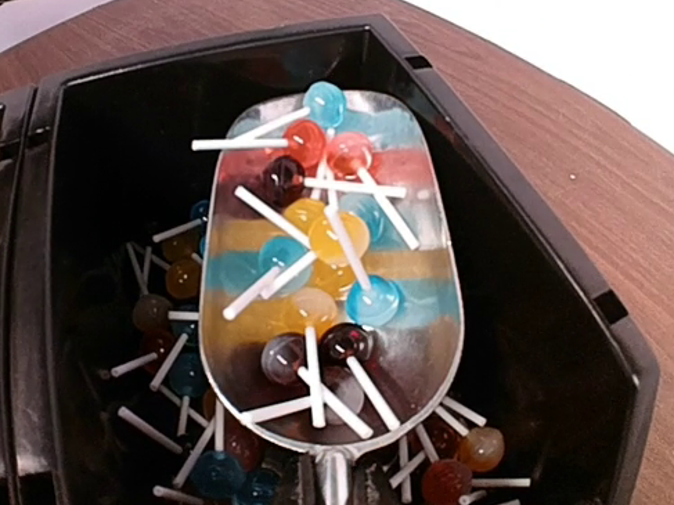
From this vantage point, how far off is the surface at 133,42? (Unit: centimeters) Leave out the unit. 38.3
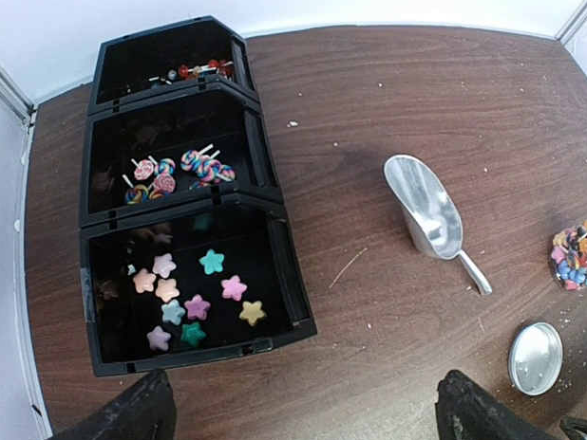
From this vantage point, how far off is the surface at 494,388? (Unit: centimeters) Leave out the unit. 26.8
